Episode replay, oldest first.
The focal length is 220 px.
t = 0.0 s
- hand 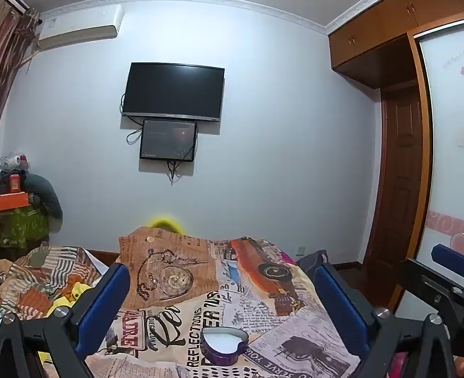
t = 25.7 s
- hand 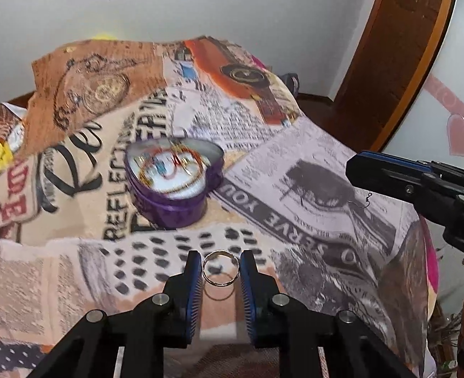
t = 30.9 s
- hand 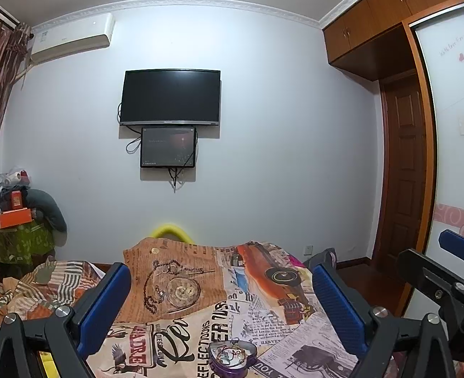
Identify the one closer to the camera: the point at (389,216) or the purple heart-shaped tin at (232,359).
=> purple heart-shaped tin at (232,359)
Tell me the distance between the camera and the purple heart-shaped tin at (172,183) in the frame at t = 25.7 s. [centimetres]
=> 19
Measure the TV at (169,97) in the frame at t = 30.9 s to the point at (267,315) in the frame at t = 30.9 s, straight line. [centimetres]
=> 149
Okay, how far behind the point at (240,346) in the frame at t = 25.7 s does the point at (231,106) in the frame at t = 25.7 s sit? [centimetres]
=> 25
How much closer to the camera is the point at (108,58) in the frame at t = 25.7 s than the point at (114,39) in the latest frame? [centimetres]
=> 91
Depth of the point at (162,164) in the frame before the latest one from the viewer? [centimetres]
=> 21
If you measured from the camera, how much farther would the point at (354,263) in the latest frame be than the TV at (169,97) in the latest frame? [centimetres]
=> 60
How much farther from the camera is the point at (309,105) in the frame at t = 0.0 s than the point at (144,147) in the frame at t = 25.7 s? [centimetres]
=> 160
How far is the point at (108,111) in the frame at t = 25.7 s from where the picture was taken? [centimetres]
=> 44
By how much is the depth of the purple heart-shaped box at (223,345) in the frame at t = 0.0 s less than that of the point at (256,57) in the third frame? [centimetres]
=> 129
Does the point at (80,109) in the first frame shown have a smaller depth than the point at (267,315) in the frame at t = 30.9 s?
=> No
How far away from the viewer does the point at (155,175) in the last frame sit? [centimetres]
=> 157
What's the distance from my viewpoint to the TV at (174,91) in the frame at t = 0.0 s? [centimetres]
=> 148
